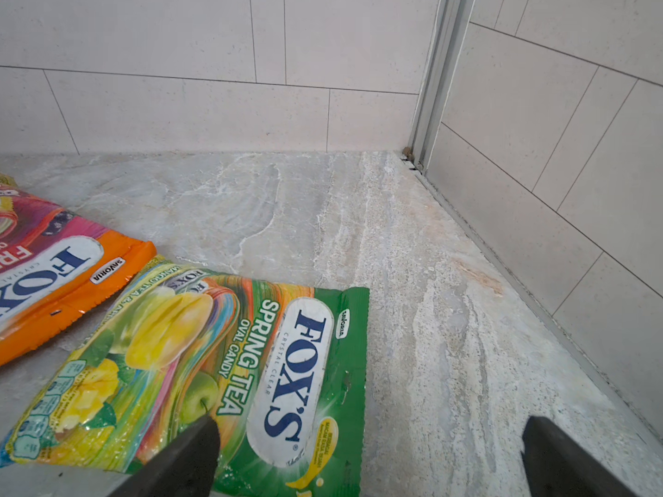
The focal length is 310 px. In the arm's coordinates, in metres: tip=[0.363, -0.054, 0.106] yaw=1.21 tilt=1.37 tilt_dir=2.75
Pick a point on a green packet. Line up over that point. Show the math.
Green packet: at (238, 366)
Where the gripper would land: below the picture
Offset right in the picture ≈ -0.066 m
Offset up in the picture ≈ 0.065 m
Picture right, in the arm's axes = (cos(yaw), sin(yaw)) = (cos(1.21), sin(1.21)) = (0.353, 0.936)
Picture up, in the arm's axes = (-sin(yaw), cos(yaw)) = (-0.936, 0.353)
Move = offset right * picture right + offset up * picture up = -0.066 * (0.353, 0.936) + 0.065 * (-0.936, 0.353) = (-0.084, -0.039) m
Target = tip + move = (0.363, -0.054) + (-0.084, -0.039) = (0.279, -0.093) m
Distance to move = sqrt((-0.084)^2 + (-0.039)^2) = 0.093 m
Lined up to begin with (within 0.02 m)? 0.093 >= 0.02, so no
